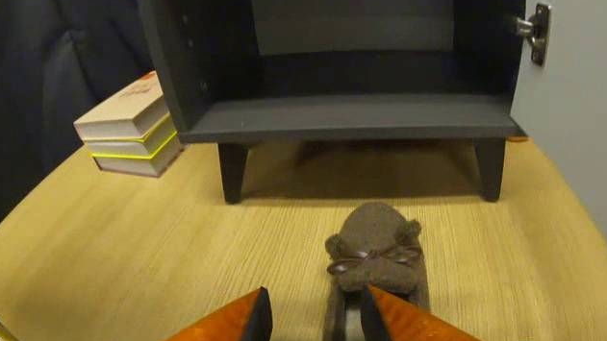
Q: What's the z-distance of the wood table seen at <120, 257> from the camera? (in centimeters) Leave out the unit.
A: 29.9
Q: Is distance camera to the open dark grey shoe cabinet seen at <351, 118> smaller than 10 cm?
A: no
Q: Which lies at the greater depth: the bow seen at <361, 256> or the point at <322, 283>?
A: point at <322, 283>
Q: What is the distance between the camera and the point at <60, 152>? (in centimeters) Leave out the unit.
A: 75.3
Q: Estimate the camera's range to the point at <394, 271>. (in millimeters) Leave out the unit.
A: 194
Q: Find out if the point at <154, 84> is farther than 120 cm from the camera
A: no
